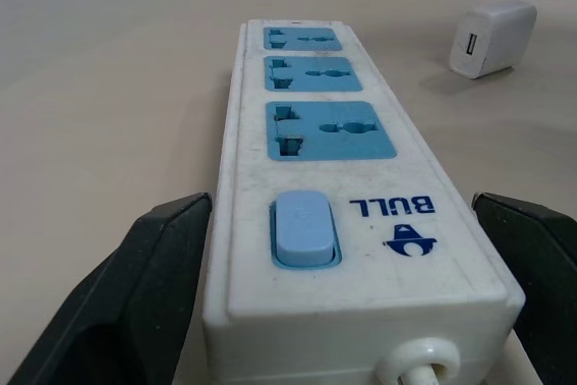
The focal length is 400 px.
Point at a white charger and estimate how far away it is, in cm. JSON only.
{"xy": [493, 34], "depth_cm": 21.7}
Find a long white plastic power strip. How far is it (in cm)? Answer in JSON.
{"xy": [416, 292], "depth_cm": 7.0}
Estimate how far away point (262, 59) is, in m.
0.162
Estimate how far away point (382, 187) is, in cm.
9.5
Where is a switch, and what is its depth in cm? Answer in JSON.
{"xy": [302, 211], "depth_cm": 8.1}
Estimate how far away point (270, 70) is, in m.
0.153
